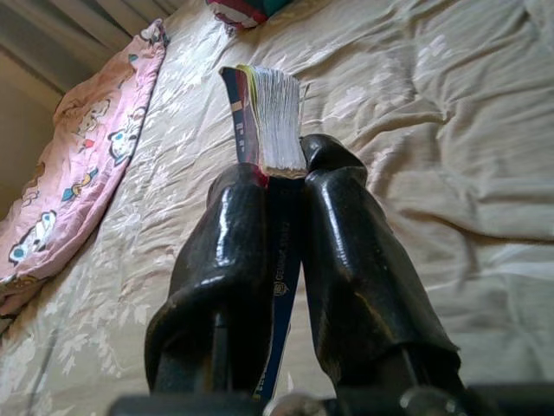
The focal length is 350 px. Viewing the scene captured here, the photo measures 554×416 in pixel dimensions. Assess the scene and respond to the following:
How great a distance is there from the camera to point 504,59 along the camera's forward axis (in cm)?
38.5

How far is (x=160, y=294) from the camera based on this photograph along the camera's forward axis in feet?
1.74

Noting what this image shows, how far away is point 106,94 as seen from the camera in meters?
1.23

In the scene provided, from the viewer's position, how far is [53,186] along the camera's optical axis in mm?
1034

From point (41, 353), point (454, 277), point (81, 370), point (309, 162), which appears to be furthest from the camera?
point (41, 353)

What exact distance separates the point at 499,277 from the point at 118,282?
1.910 ft

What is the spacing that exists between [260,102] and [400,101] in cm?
40.3

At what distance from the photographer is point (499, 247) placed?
11.32 inches

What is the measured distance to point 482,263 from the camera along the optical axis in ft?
0.95

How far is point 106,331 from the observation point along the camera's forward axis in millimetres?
562

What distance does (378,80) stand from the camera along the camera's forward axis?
1.610 feet

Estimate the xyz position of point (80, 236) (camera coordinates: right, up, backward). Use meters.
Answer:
(-0.435, -0.070, -0.768)

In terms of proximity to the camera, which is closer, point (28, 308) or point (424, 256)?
point (424, 256)

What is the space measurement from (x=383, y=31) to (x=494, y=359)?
1.561 ft

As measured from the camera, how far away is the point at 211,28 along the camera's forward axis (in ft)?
3.33

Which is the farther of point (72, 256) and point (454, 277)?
point (72, 256)

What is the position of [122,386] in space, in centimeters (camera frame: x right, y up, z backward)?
(-21.0, -25.2, -47.5)

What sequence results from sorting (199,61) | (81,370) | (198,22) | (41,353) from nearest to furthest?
(81,370) → (41,353) → (199,61) → (198,22)

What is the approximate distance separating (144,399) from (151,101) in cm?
103.6

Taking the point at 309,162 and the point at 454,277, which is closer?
the point at 309,162

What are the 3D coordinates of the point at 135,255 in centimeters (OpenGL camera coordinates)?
(-25.6, -9.3, -63.3)

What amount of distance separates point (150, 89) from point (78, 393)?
0.80 m

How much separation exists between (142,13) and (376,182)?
139.1cm
